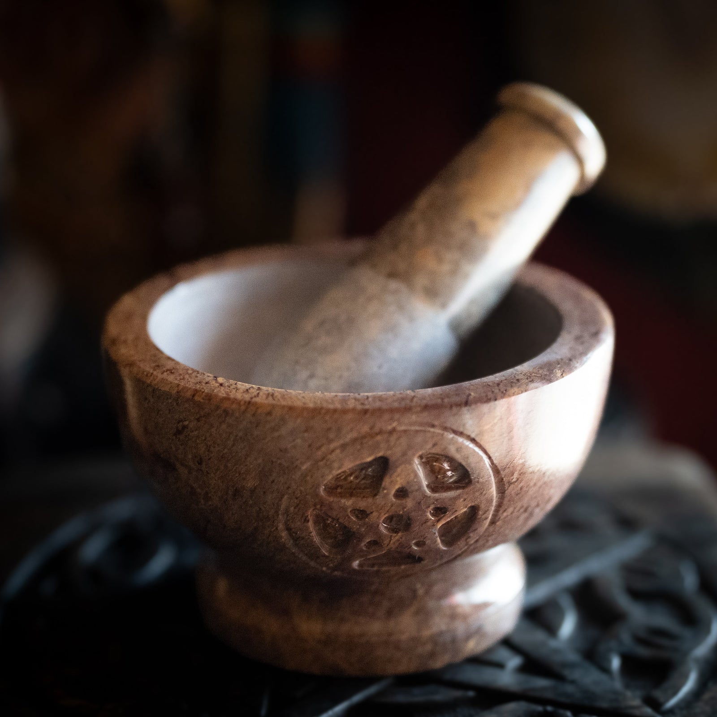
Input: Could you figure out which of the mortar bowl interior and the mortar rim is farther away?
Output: mortar bowl interior
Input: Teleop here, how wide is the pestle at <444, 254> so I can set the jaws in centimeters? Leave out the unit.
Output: 2.7
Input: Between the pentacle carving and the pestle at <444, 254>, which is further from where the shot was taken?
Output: pestle
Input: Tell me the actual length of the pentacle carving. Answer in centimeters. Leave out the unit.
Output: 3.8
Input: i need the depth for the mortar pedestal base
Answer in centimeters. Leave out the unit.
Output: 24.7
